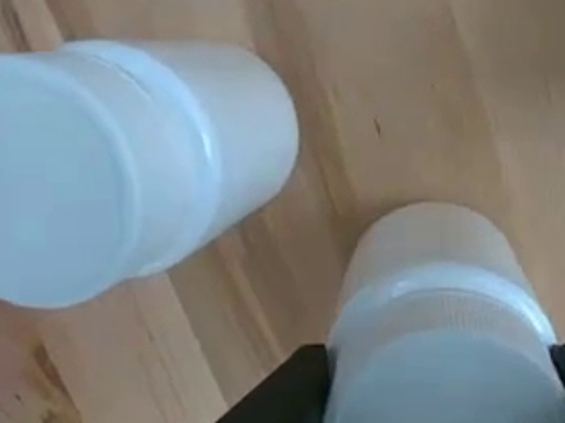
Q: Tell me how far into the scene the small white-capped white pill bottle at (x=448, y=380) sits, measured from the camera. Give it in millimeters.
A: The distance from the camera to the small white-capped white pill bottle at (x=448, y=380) is 83 millimeters.
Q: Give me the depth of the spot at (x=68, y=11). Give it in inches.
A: The depth of the spot at (x=68, y=11) is 6.6 inches.
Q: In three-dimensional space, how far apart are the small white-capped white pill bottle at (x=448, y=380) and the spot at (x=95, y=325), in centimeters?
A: As the crow flies, the small white-capped white pill bottle at (x=448, y=380) to the spot at (x=95, y=325) is 12.5 centimeters.
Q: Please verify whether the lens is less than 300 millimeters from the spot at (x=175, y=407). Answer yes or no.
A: Yes
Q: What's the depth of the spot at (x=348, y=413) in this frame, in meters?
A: From where the picture was taken, the spot at (x=348, y=413) is about 0.087 meters away.
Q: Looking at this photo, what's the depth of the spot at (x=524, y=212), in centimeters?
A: The spot at (x=524, y=212) sits 14.5 centimeters from the camera.
